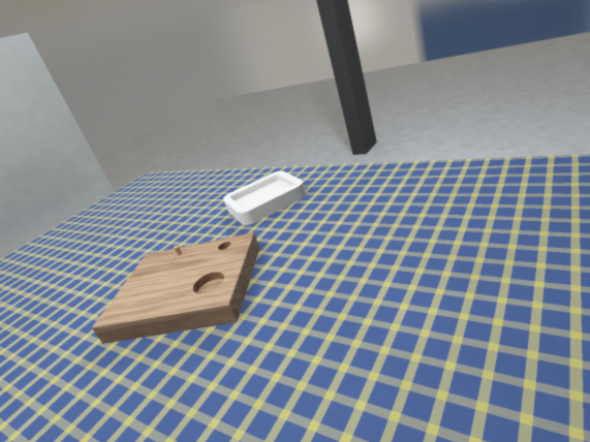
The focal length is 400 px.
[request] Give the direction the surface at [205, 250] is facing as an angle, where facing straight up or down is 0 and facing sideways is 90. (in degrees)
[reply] about 0 degrees
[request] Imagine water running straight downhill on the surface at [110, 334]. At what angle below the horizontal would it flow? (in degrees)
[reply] about 90 degrees
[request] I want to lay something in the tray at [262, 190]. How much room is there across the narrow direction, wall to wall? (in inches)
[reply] about 2.0in
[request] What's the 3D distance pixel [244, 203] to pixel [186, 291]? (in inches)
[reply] about 6.1in
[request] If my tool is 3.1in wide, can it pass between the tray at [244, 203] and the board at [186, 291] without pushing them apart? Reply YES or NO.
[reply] NO
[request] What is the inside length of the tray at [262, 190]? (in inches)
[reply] about 2.5in
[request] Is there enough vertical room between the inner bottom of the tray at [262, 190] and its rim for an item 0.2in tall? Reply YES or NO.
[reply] YES
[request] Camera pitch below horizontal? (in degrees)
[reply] about 28 degrees
